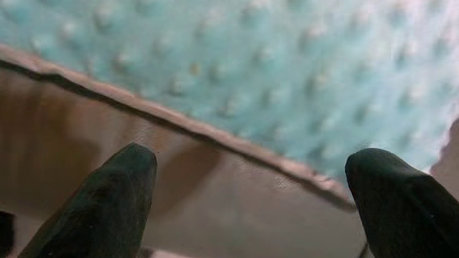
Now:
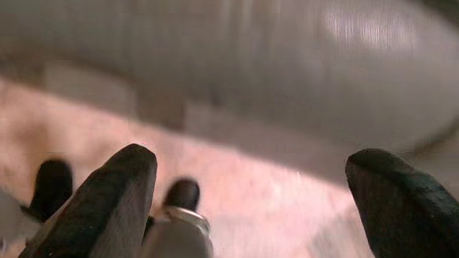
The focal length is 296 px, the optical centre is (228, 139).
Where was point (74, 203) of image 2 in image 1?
on the gripper
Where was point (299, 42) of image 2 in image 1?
[180, 216]
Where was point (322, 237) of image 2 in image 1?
out of view
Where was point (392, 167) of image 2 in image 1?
on the gripper
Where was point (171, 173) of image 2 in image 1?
hidden
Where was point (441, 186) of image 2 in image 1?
on the gripper
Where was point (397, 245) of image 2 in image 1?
on the gripper
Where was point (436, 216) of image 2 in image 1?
on the gripper
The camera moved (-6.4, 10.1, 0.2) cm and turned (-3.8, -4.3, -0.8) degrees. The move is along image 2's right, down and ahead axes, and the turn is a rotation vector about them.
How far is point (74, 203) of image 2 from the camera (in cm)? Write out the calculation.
Match in image 1: it moves with the camera, so can't triangulate
Estimated depth ≈ 6.5 cm
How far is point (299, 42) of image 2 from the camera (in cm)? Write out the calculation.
Match in image 1: (180, 216)
Lens distortion: small
With the camera's turn undone = (180, 216) rotated by (3.8, 4.3, 0.8) degrees = (202, 194)
Shift in y = 194 - 42 = 152 px
Pixels from centre = 194 - 139 = 55 px
Depth = (focal length × move down - pixels from centre × move ahead) / shift = (296 × 10.1 - 55 × 0.2) / 152 = (2989.6 - 11) / 152 = 2978.6 / 152 = 19.6 cm
